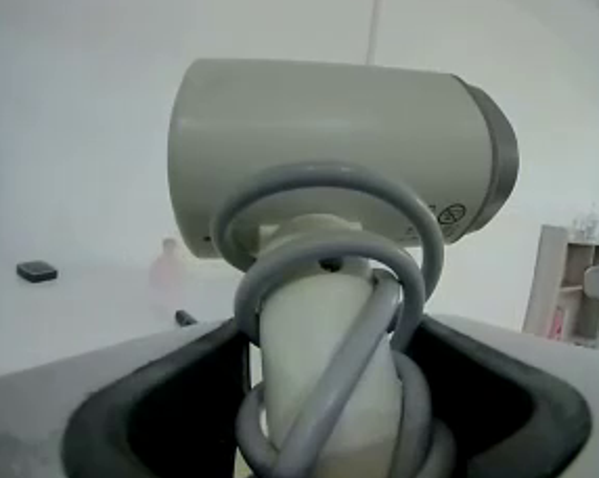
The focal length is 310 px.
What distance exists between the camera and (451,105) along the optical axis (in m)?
0.099

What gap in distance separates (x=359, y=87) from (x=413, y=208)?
1.82 inches

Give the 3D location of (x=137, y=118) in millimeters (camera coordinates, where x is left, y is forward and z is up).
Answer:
(410, 703, 283)

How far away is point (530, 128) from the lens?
3.572 ft

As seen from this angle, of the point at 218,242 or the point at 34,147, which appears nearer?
the point at 218,242

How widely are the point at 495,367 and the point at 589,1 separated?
256.4 cm

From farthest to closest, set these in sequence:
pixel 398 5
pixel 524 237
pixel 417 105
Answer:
pixel 524 237, pixel 398 5, pixel 417 105

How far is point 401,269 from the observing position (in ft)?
0.320

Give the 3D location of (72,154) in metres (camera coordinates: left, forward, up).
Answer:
(0.565, 0.675, 0.183)

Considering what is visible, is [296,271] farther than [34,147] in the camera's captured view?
No

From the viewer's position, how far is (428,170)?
0.330 feet

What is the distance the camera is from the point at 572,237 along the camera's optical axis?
1083 millimetres

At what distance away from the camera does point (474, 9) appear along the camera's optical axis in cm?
91.3

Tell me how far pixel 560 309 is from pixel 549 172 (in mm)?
601

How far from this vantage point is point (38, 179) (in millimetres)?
662

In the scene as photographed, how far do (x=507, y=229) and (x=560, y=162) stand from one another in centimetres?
50.2

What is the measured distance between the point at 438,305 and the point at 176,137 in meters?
1.138

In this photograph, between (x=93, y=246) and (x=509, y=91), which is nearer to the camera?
(x=93, y=246)

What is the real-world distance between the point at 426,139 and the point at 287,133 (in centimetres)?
4.7

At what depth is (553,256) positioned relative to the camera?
1128 mm

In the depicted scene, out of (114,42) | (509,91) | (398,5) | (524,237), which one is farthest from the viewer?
(524,237)

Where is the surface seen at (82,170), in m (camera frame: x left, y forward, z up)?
(0.537, 0.691, 0.144)

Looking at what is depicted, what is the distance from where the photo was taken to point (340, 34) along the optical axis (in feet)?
2.614
